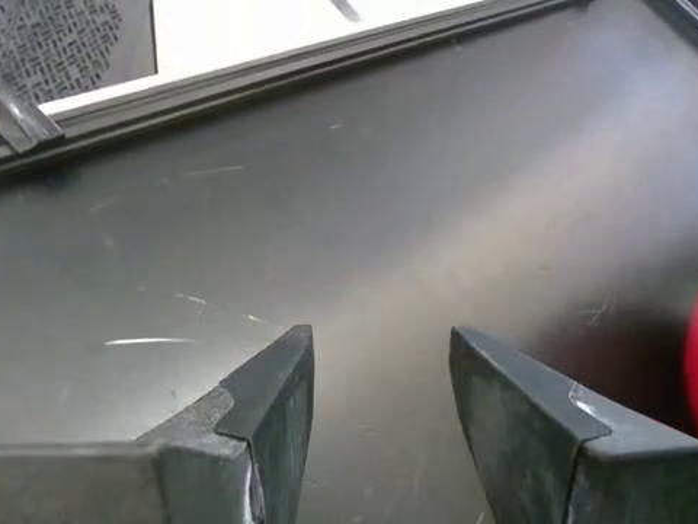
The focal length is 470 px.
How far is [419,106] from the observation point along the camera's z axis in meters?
0.408

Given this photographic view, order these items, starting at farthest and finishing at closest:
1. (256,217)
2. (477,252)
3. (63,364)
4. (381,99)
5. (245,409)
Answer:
(381,99) → (477,252) → (256,217) → (63,364) → (245,409)

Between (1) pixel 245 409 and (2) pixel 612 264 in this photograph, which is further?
(2) pixel 612 264

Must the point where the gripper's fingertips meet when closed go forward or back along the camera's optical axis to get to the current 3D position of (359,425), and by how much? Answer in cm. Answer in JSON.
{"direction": "forward", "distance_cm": 15.3}

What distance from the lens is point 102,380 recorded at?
0.236 meters

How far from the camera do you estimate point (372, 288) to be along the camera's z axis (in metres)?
0.308

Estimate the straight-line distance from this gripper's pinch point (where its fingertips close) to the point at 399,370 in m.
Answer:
0.182

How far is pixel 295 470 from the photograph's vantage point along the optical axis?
0.083 metres

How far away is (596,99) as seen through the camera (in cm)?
49.4

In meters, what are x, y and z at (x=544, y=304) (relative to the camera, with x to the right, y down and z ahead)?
(0.141, 0.031, 0.342)

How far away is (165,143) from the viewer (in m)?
0.316

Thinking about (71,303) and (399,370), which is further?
(399,370)

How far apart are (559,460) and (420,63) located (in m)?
0.432

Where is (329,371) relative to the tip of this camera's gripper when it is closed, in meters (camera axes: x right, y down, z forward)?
(-0.019, 0.043, 0.163)

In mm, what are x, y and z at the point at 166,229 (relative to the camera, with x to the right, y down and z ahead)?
(-112, -20, 287)

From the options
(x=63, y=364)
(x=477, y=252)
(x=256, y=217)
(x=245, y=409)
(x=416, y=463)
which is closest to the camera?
(x=245, y=409)

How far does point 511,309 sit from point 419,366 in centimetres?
8.7

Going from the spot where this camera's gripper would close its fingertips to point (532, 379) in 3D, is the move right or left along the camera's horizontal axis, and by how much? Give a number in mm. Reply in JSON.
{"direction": "right", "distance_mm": 22}

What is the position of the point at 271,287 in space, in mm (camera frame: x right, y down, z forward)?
(-48, 16, 288)

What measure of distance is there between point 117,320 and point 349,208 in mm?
166

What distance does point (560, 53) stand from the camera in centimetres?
52.0

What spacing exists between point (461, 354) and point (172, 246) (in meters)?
0.228

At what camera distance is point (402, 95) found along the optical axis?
409mm

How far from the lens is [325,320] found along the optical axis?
11.32 inches

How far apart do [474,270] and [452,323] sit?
0.162 ft

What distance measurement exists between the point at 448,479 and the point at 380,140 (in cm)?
24.7

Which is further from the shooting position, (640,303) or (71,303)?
(640,303)
